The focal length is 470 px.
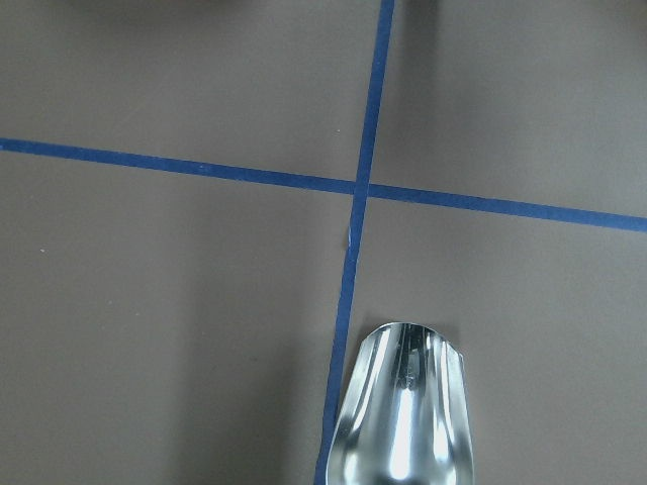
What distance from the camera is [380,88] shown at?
34.7cm

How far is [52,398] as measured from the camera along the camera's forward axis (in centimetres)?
36.7

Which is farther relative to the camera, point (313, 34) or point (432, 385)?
point (313, 34)

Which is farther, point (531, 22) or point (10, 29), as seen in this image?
point (10, 29)

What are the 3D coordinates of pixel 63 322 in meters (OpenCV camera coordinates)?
(-0.205, 0.064, 0.366)

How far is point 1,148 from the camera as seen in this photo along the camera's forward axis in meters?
0.369

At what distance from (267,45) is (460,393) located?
291 mm

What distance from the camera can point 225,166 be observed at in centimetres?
35.6

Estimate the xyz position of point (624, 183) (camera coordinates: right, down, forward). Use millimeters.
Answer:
(215, -41, 334)

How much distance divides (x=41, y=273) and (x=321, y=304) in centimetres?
22.2

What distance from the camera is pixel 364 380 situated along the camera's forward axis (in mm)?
330

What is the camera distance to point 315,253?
35.1 cm

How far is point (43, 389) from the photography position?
0.367m

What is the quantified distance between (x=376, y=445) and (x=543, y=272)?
171 millimetres

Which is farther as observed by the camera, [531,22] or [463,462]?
[531,22]

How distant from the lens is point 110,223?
1.190 feet

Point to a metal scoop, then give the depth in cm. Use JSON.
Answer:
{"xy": [404, 405], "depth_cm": 32.4}

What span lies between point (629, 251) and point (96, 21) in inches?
17.16
